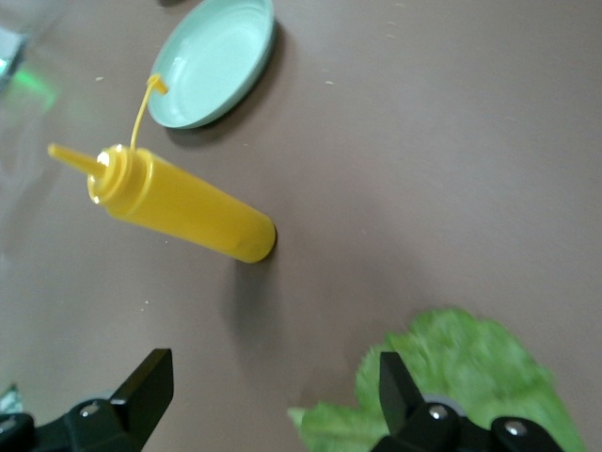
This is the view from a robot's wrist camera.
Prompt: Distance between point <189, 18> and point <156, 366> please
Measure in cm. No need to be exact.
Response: Around 50 centimeters.

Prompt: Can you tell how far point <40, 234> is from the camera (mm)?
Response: Estimated at 570 millimeters.

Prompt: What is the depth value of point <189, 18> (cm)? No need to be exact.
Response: About 49 centimeters from the camera.

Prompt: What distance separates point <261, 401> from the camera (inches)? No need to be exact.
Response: I'd estimate 11 inches.

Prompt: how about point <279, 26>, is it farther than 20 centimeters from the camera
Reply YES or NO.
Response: YES

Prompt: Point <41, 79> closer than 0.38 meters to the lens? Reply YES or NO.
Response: NO

